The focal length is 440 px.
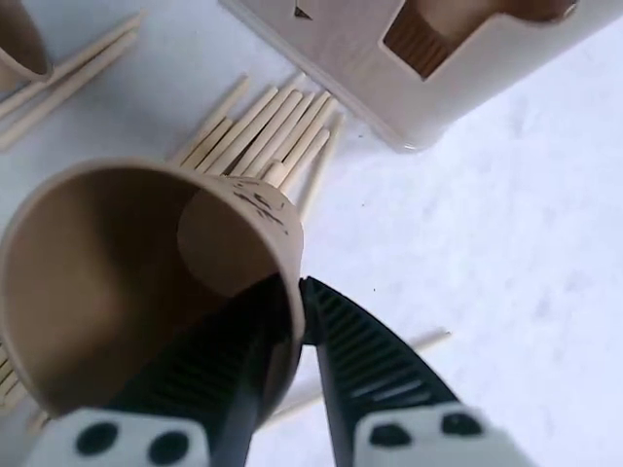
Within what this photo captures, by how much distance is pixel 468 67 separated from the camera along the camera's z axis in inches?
5.61

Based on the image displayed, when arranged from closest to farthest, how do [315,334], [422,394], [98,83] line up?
[422,394]
[315,334]
[98,83]

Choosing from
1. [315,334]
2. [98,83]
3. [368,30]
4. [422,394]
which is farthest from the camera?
[98,83]

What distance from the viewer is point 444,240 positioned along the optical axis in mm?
218

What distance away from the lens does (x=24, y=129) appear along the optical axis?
190 mm

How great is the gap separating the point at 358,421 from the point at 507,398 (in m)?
0.168

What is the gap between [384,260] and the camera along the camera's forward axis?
0.212m

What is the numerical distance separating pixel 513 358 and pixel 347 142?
13.5 centimetres

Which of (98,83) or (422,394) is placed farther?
(98,83)

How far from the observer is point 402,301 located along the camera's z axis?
8.35 inches

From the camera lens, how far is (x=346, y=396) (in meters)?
0.088

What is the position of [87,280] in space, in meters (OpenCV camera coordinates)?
(-0.073, 0.015, 0.137)

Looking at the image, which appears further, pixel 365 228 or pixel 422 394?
pixel 365 228

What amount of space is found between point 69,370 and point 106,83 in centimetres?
13.3

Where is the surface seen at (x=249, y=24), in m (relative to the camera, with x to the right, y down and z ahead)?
(-0.034, -0.098, 0.207)

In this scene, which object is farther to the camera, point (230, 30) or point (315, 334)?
point (230, 30)

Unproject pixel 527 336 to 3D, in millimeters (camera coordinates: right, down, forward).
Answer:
(104, 51, 222)

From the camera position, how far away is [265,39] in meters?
0.208

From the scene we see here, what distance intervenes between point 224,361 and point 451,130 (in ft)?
0.565

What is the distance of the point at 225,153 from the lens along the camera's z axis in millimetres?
199

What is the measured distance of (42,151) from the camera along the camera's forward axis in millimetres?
191

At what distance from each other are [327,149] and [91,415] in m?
0.158

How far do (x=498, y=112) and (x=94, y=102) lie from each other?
19.5 centimetres
